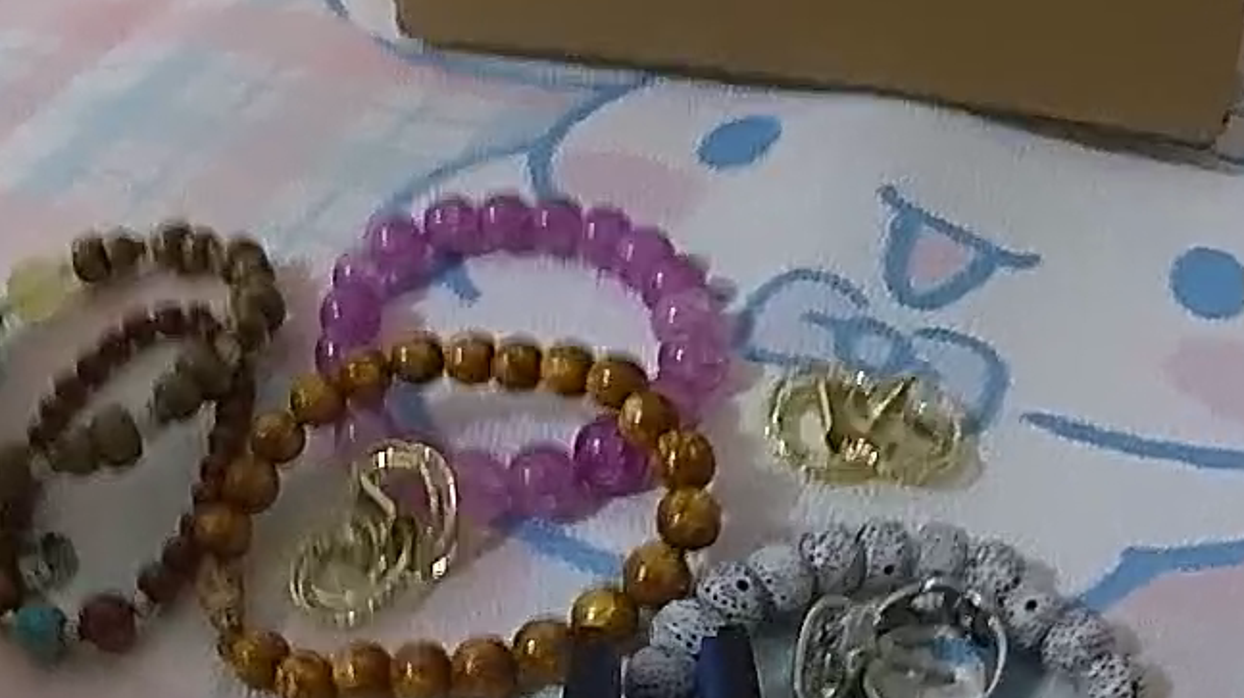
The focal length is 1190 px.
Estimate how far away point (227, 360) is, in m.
0.179
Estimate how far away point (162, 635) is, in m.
0.148
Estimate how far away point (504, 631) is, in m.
0.144
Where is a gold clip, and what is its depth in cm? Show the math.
Location: (862, 423)
Opposite edges: (761, 422), (973, 428)
Apparent span = sqrt((973 - 761)^2 + (428 - 422)^2) = 212 px
True span: about 3.0 cm
Distance from the camera = focal length * true span / apparent span = 1190 * 3.0 / 212 = 16.8 cm
